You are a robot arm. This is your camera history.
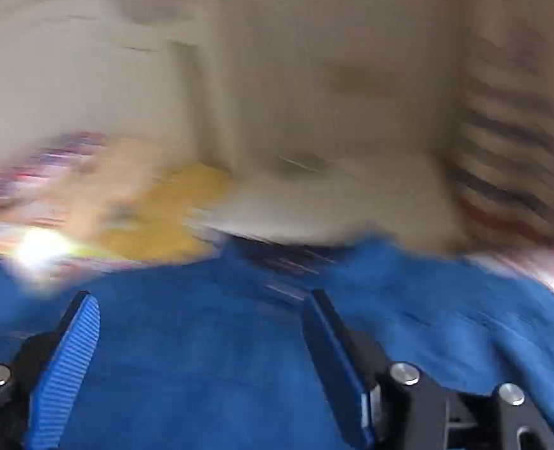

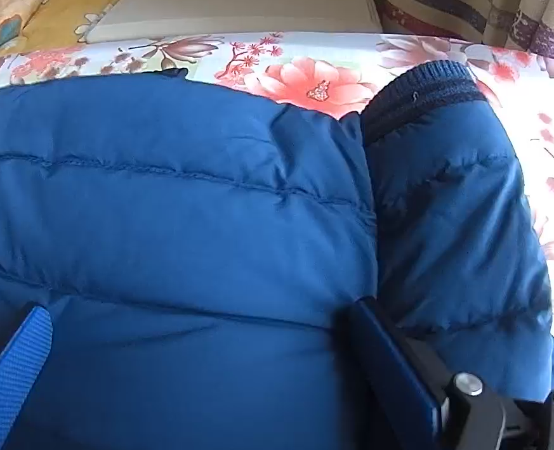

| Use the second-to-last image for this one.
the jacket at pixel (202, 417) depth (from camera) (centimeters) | 23 |
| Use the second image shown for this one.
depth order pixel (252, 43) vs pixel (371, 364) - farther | pixel (252, 43) |
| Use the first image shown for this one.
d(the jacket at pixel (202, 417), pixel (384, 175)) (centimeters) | 76 |
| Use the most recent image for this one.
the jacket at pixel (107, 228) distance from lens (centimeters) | 12 |
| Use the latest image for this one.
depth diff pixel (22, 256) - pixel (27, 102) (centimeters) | -3 |
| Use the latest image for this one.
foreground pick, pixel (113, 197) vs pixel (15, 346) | pixel (15, 346) |
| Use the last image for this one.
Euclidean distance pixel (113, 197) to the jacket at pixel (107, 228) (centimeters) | 1 |
